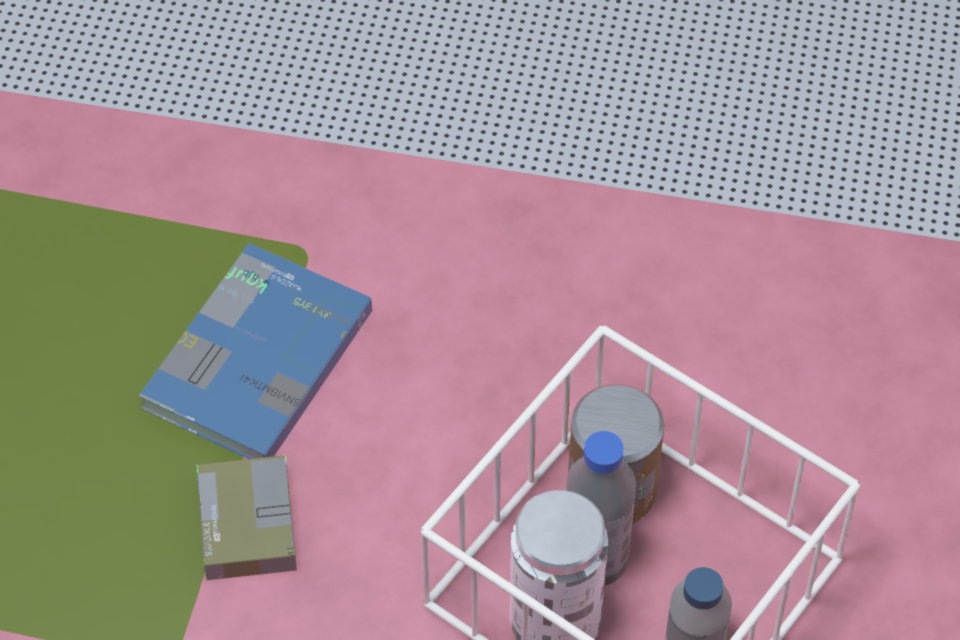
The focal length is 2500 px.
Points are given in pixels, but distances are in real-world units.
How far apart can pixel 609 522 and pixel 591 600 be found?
0.205 feet

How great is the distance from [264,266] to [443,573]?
1.088ft

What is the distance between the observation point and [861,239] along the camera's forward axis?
2.214 meters

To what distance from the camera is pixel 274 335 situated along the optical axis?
2131mm

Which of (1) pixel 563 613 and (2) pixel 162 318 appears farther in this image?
(2) pixel 162 318

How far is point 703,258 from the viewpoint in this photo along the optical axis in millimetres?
2202

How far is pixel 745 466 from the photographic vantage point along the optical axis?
2017 mm

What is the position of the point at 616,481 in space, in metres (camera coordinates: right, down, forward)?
(0.104, 0.123, 1.907)

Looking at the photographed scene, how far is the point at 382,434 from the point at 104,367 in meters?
0.249

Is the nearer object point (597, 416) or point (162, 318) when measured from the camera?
point (597, 416)

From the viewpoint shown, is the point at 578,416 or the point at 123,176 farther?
the point at 123,176

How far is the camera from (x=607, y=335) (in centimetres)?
200.9

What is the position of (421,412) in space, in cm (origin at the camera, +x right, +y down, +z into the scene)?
(-4.9, 7.8, 211.2)

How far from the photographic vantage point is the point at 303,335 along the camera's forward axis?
6.991 feet

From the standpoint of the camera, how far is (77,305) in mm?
2173

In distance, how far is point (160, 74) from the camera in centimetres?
337.8

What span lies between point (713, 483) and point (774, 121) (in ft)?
4.409
